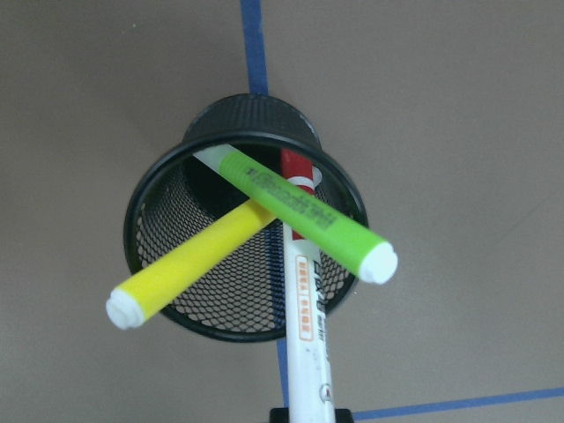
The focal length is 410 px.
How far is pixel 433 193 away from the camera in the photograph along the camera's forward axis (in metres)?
0.249

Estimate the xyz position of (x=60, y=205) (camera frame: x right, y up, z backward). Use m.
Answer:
(-0.130, 0.004, -0.240)

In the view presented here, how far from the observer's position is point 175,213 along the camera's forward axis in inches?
7.92

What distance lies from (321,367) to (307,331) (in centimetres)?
1.2

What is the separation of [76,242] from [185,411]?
0.161 metres

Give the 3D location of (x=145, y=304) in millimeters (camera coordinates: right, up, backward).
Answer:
(-43, -29, -130)

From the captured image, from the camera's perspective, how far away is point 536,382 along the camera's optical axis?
12.77 inches

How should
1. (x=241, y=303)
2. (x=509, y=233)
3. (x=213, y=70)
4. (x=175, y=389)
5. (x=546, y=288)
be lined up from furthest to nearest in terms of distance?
(x=175, y=389) > (x=546, y=288) > (x=509, y=233) > (x=213, y=70) > (x=241, y=303)

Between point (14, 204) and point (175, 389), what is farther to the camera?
point (175, 389)

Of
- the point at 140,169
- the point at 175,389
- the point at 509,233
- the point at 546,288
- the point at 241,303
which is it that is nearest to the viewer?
the point at 241,303

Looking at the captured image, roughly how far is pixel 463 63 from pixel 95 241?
0.235m

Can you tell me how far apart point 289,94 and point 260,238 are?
0.261ft

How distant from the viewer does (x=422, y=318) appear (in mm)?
290

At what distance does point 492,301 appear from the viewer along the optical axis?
287mm

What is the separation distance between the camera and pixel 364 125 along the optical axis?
22.9 centimetres

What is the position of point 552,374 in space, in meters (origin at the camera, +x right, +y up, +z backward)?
(0.214, -0.128, -0.322)

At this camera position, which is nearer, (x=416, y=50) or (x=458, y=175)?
(x=416, y=50)

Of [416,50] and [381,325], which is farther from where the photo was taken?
[381,325]

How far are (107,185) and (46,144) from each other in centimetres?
3.8

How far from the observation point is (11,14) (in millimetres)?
196

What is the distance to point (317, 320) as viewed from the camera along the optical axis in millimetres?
145

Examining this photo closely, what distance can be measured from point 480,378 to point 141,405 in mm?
264

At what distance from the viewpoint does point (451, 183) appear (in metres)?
0.246
